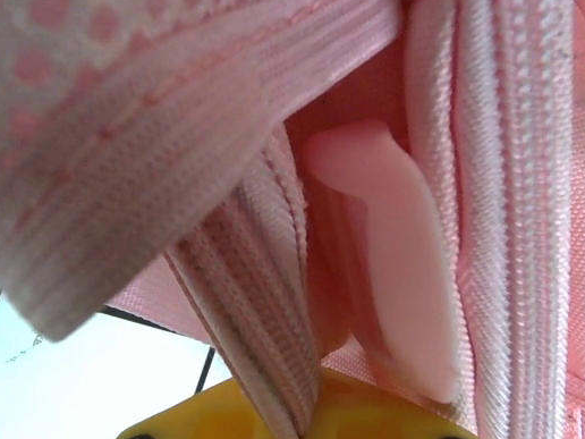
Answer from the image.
> Which one is deeper in the image, the surface at (229, 413) or the surface at (146, 336)?
1: the surface at (229, 413)
2: the surface at (146, 336)
2
> I need the depth offset of the surface at (291, 387) relative to the surface at (433, 436), please.
1: 0.023 meters
2: 0.035 meters
1
> What's the distance from my viewpoint to the surface at (212, 231)?
1: 0.037 meters
2: 0.079 meters
3: 0.054 meters
2
> the camera and the surface at (198, 365) less than 0.3 meters apart?
1: No
2: Yes
2
